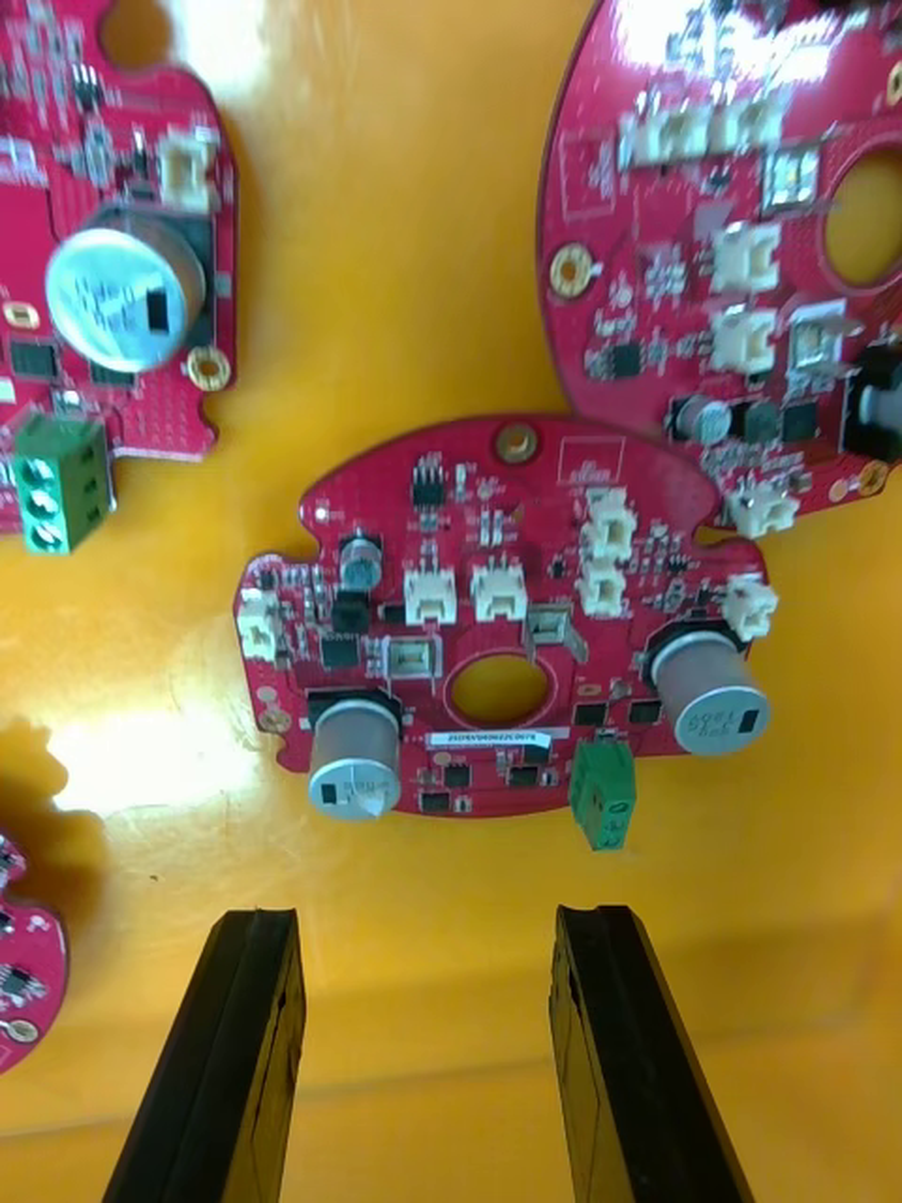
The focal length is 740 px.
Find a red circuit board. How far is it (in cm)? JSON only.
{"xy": [465, 508], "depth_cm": 11.7}
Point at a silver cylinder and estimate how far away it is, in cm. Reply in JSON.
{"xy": [705, 690], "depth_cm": 12.1}
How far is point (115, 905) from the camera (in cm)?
16.1
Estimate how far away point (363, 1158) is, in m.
0.19
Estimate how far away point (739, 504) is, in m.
0.12
